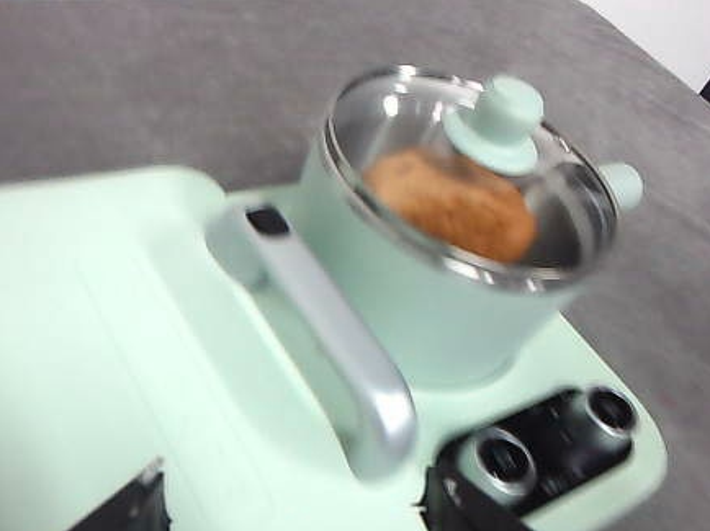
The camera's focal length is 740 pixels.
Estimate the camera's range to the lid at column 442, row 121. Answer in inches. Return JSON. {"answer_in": 14.2}
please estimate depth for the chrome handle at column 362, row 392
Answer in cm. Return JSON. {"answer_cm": 28.4}
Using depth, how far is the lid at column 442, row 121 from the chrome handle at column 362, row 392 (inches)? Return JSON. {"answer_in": 6.0}
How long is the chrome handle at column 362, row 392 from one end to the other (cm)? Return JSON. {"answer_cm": 13.3}
